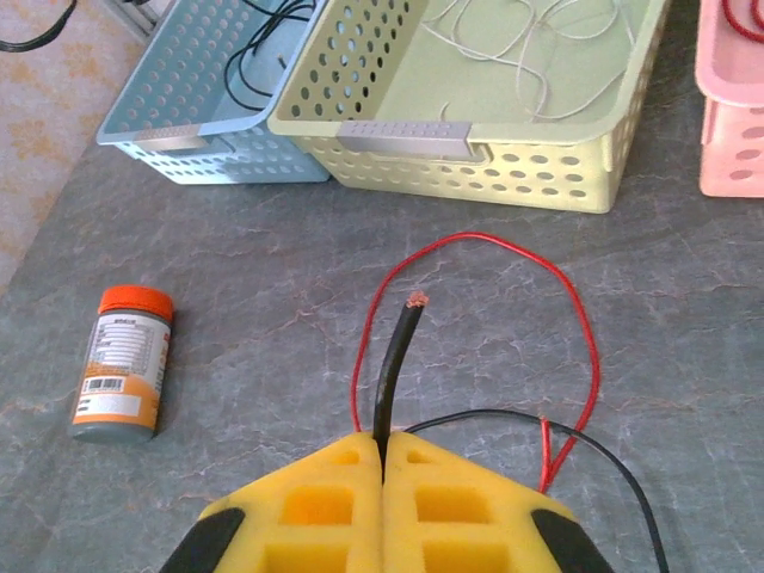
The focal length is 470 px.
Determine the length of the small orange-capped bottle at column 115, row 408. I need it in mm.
113 mm
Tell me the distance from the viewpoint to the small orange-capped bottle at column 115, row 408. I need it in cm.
30.7 cm
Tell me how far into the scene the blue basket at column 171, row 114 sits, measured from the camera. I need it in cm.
44.9 cm
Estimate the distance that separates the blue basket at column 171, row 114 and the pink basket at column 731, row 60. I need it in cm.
44.6 cm
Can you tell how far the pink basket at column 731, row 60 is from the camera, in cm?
26.0 cm
